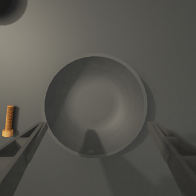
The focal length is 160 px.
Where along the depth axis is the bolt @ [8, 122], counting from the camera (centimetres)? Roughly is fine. About 15cm.
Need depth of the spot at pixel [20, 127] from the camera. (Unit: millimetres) About 163mm.
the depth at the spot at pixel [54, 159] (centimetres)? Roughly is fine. About 17cm.
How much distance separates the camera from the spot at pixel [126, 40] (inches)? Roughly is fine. About 6in.
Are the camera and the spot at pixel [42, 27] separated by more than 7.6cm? Yep.
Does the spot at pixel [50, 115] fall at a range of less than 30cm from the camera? Yep.
